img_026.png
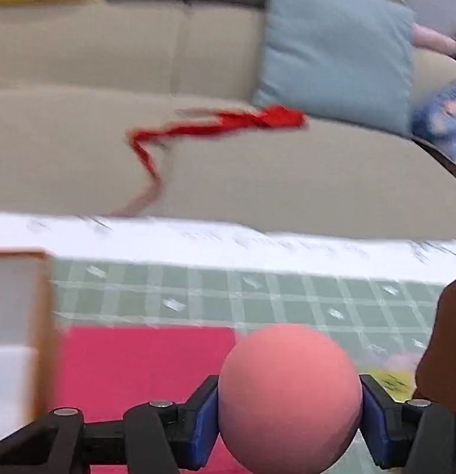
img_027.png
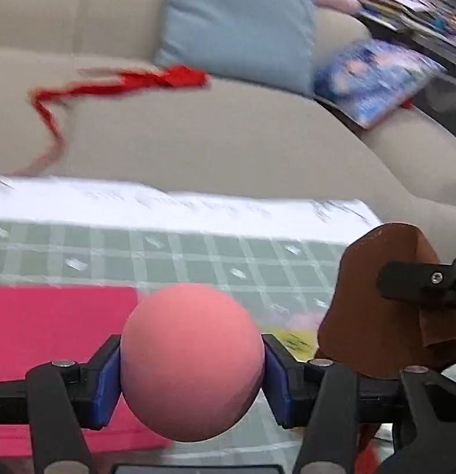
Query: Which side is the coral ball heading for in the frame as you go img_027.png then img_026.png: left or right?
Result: right
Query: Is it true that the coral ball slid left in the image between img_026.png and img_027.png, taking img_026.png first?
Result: yes
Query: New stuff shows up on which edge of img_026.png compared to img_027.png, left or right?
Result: left
